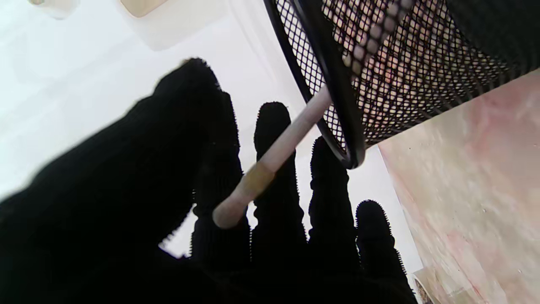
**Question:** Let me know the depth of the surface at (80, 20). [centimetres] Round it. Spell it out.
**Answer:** thirty-one centimetres

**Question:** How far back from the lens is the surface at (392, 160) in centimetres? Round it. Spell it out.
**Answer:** thirty-five centimetres

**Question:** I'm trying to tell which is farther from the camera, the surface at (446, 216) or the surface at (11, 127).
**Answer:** the surface at (11, 127)

